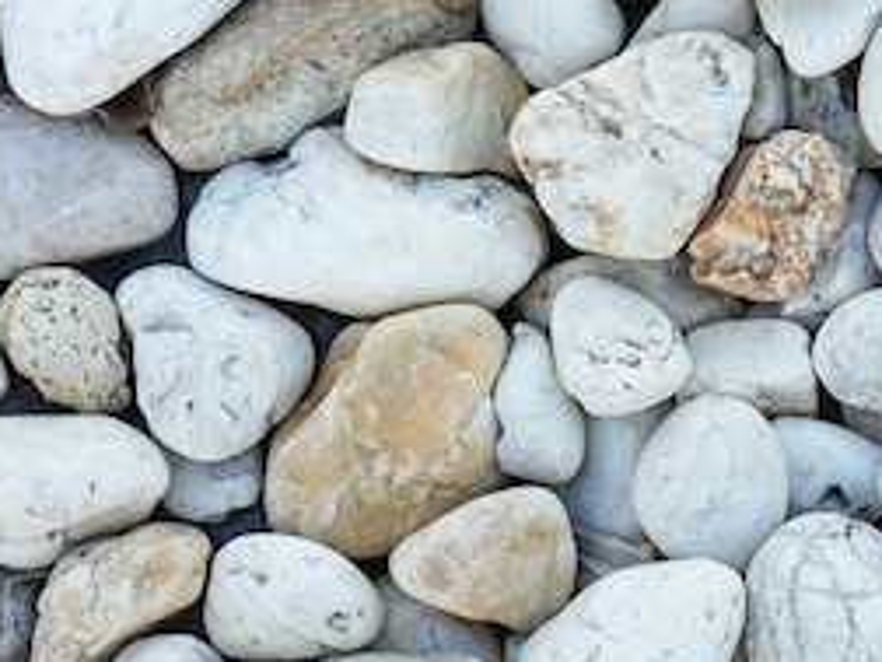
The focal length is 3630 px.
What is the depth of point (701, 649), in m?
0.502
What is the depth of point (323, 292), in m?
0.519
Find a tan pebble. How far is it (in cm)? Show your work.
Pixel: (390, 429)
Edges: (295, 534), (491, 316)
Size in pixels = √((491 - 295)² + (534 - 316)²) = 293 px
Real size ≈ 4.1 cm
Depth = focal length · real size / size in pixels = 3630 · 4.1 / 293 = 50.8 cm
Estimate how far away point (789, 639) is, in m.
0.503
